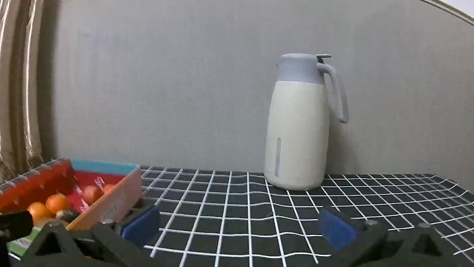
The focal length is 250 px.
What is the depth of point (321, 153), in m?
0.456
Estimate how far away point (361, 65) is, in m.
0.529
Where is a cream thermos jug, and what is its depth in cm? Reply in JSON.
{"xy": [300, 127], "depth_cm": 43.7}
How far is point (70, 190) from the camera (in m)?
0.382
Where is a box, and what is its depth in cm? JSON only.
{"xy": [114, 194], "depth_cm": 29.5}
